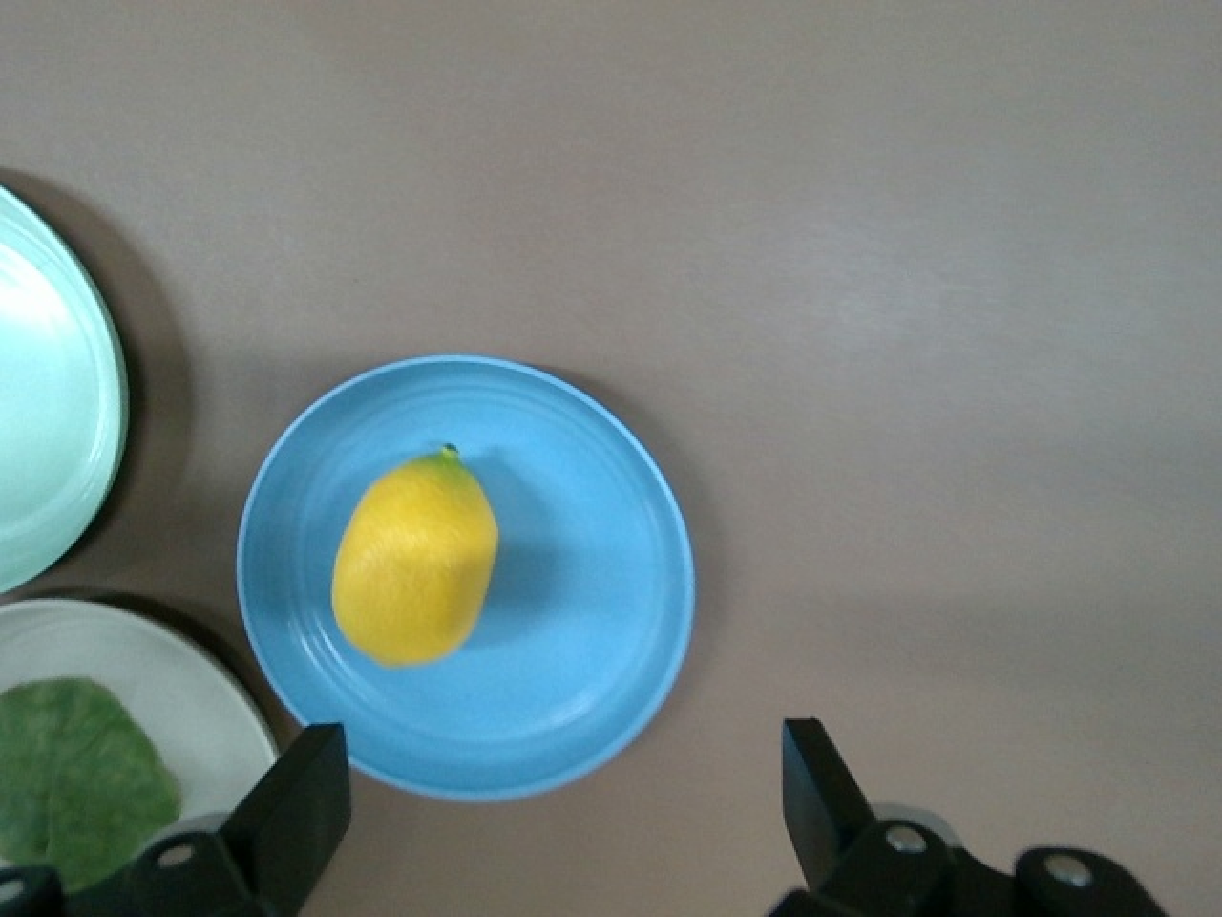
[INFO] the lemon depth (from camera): 11 inches
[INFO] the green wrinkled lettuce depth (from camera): 14 inches
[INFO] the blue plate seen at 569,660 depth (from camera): 13 inches
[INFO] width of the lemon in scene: 2 inches
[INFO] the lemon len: 4 inches
